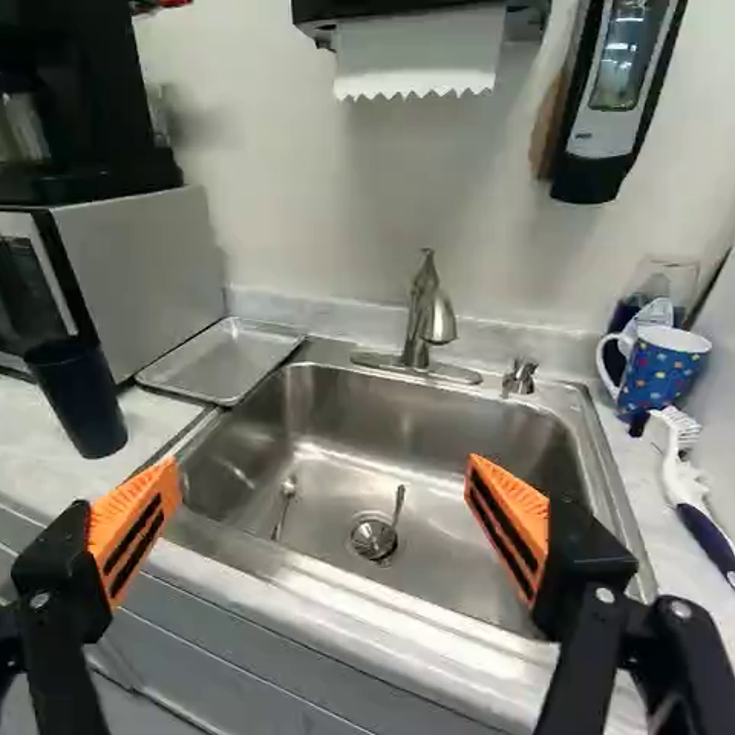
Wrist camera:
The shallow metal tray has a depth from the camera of 78.7 cm.
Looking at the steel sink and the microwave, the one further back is the steel sink.
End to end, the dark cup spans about 18.0 cm.
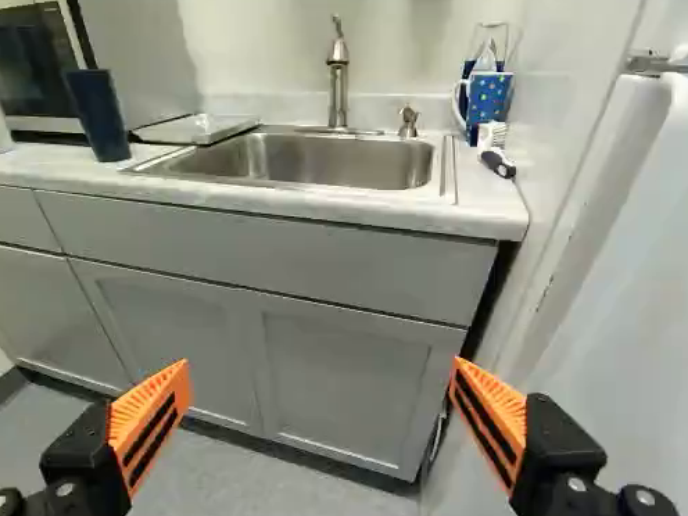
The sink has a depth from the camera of 94.7 cm.
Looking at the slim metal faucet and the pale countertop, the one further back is the slim metal faucet.
